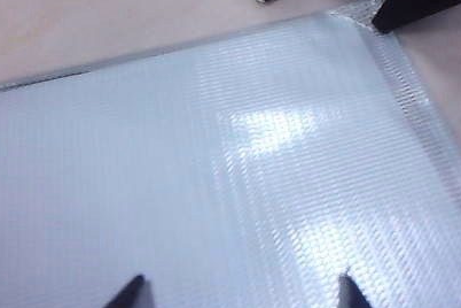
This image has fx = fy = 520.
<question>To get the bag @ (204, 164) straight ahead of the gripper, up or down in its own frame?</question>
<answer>down</answer>
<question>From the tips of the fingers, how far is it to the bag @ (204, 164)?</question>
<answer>approx. 6.5 inches</answer>
